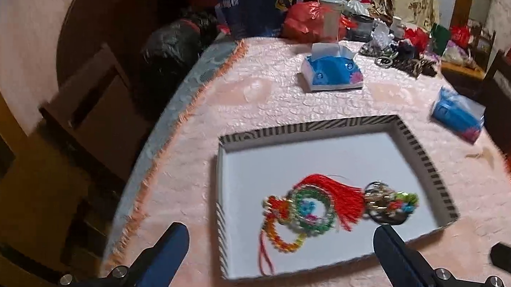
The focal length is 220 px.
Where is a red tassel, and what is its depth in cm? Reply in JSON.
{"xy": [349, 200], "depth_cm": 30.8}
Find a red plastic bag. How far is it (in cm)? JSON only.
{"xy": [305, 17], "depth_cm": 62.2}
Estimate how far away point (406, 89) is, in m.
0.50
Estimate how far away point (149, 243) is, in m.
0.28
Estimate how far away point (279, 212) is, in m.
0.30
